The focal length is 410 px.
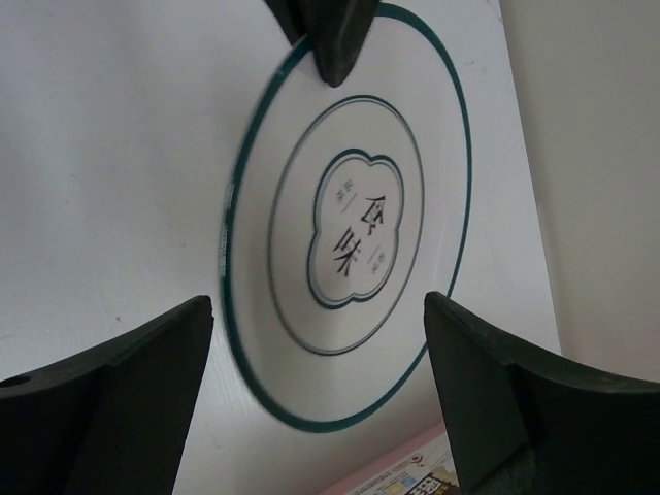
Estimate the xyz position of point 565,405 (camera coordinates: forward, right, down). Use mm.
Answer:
(58, 34, 22)

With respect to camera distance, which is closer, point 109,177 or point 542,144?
point 109,177

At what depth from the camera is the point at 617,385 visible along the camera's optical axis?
6.5cm

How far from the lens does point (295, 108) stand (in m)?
0.14

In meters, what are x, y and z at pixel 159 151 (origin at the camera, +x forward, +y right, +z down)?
(0.320, -0.136, -0.078)

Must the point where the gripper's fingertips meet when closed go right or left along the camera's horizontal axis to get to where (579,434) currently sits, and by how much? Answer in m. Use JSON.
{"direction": "right", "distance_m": 0.039}

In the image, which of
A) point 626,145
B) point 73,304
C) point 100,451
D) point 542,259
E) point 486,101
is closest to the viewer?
point 100,451

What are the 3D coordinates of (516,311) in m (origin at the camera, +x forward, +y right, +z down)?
(0.493, 0.224, 0.075)

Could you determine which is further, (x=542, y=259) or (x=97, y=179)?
(x=542, y=259)

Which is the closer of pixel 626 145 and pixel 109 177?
pixel 109 177

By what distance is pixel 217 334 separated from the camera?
337mm

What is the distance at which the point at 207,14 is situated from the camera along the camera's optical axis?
1.099 ft

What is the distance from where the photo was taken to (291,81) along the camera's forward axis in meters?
0.14

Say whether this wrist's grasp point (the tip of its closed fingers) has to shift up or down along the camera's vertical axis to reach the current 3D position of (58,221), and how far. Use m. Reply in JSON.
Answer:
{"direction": "up", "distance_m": 0.040}

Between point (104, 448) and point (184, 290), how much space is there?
26.1 centimetres

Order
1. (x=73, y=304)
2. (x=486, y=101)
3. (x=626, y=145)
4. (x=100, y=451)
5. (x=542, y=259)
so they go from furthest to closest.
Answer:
(x=542, y=259), (x=486, y=101), (x=626, y=145), (x=73, y=304), (x=100, y=451)

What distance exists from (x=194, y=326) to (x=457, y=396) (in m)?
0.08

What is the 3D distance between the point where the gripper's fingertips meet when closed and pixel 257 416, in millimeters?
247

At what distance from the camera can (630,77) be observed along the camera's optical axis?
394 millimetres

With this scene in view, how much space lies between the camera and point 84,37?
0.975 ft

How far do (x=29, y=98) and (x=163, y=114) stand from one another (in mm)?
88

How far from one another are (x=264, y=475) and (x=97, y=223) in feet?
0.83

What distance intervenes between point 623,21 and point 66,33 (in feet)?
1.59

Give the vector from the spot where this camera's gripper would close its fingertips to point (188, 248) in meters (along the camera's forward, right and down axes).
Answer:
(0.180, -0.111, -0.021)

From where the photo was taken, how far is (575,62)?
43.3 cm

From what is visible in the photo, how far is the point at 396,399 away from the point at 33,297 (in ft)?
1.08

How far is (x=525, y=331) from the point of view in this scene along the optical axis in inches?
19.73
